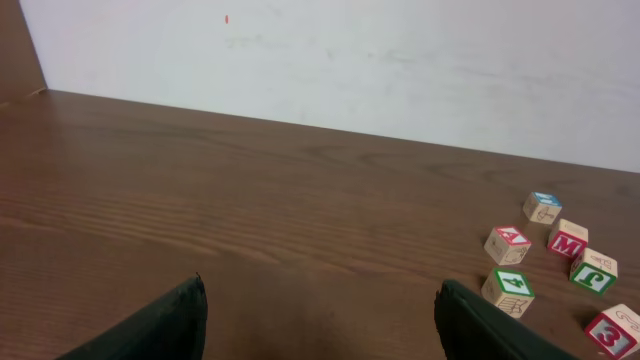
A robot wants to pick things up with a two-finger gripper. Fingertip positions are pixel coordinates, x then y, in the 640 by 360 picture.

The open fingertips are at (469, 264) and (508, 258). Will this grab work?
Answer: No

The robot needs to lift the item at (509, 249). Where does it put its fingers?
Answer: [[478, 242], [530, 261]]

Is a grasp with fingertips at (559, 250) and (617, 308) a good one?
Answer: No

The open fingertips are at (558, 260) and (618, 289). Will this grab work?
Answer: Yes

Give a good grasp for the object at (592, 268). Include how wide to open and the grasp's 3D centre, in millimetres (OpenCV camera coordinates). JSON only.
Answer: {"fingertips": [[559, 262], [616, 289]], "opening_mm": 53, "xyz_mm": [285, 102, 347]}

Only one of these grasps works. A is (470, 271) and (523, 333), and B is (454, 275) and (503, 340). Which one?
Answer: A

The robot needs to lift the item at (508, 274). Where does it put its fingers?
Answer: [[471, 283], [535, 318]]

